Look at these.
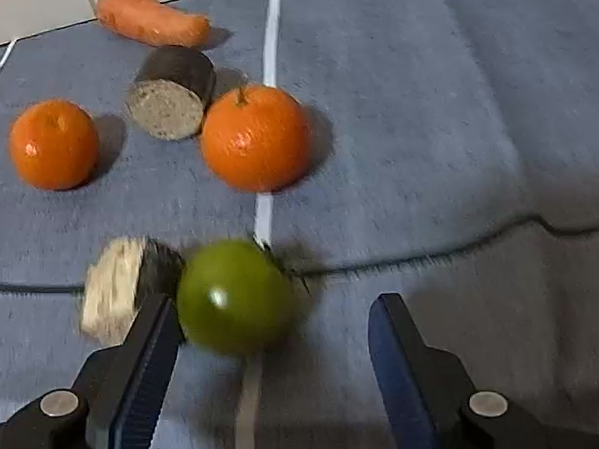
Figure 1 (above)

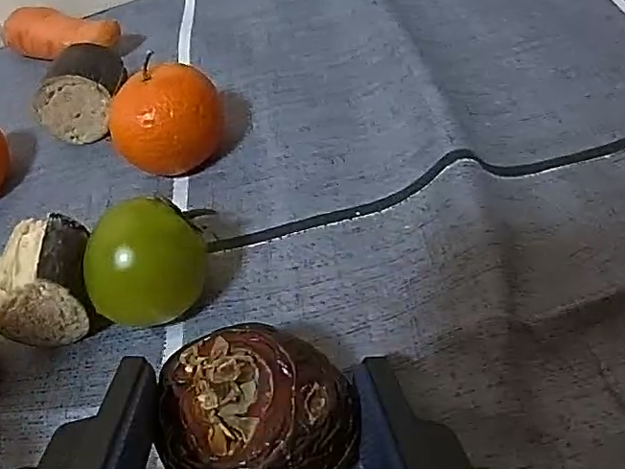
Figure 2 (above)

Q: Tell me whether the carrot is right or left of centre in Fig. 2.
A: left
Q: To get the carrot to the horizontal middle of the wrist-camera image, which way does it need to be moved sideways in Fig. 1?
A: right
